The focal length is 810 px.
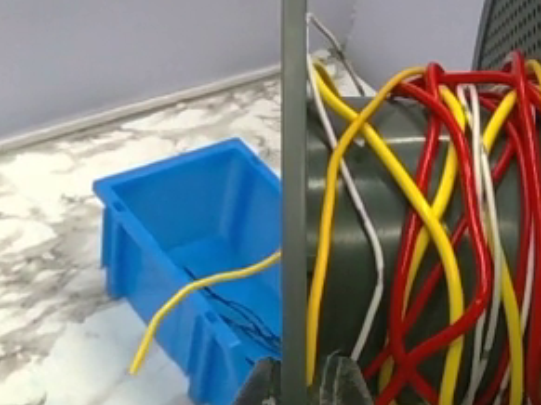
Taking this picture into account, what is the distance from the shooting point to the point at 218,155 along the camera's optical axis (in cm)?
75.5

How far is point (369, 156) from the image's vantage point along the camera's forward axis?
0.567ft

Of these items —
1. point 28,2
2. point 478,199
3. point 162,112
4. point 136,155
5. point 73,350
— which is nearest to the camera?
point 478,199

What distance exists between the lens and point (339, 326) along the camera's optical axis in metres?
0.17

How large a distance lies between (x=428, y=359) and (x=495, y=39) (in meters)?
0.09

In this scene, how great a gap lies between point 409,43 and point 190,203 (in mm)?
460

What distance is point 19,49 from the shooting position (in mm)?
844

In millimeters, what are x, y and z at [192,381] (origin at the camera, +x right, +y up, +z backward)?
(-63, -149, -664)

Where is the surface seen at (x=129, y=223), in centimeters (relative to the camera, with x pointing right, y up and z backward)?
(-11.3, -1.9, -67.0)

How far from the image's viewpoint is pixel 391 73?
1.14 metres

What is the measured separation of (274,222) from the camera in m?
0.76

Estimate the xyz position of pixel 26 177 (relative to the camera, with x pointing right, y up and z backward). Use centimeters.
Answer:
(-24.4, 2.3, -84.8)

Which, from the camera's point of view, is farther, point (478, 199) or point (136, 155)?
point (136, 155)

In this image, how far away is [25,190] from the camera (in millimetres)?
835

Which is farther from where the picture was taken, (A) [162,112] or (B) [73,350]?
(A) [162,112]

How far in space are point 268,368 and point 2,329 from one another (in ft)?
2.03

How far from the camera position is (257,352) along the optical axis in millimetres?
718

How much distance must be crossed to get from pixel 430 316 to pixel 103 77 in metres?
0.82

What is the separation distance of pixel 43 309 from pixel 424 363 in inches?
24.04

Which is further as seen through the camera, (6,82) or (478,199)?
(6,82)

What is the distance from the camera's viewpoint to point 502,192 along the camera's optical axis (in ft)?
0.53

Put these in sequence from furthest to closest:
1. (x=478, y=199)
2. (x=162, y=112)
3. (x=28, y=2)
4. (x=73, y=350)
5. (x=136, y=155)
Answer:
(x=162, y=112)
(x=136, y=155)
(x=28, y=2)
(x=73, y=350)
(x=478, y=199)

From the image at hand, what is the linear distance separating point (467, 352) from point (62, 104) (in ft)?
2.69
